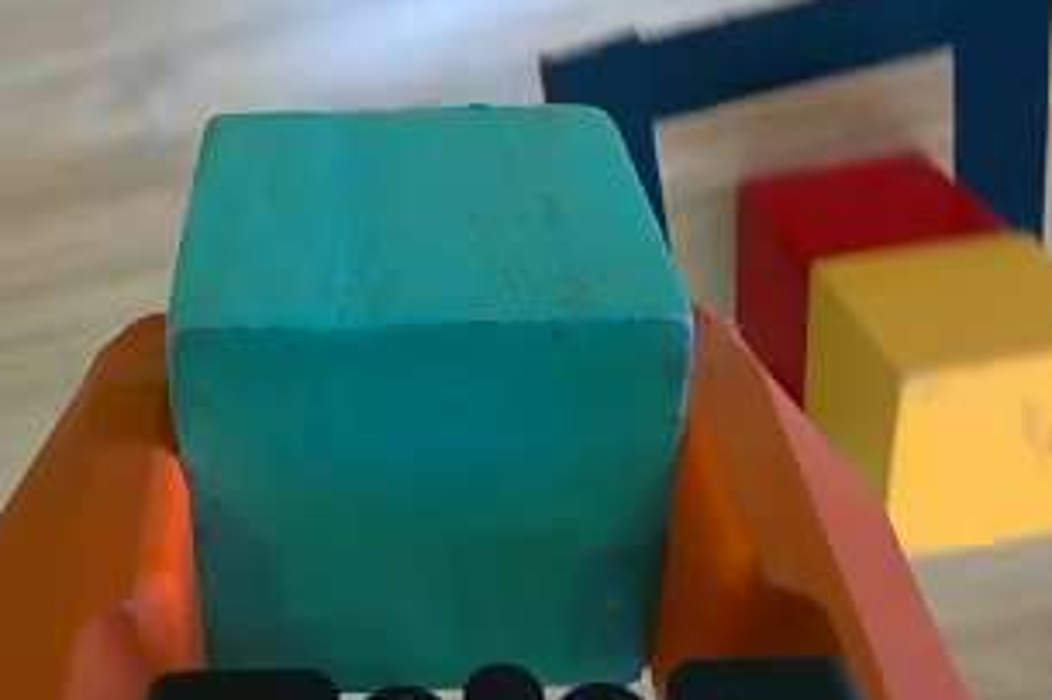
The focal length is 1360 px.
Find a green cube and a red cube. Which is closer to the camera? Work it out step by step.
Green cube: at (425, 391), depth ≈ 11.1 cm
Red cube: at (846, 229), depth ≈ 26.3 cm
Depths: 11.1 < 26.3
Answer: green cube
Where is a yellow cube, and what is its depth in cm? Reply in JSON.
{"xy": [977, 391], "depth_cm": 21.9}
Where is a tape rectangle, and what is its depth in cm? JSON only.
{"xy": [995, 53], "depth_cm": 27.6}
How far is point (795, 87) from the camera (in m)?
0.277
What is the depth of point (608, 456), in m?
0.114
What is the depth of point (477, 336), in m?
0.108
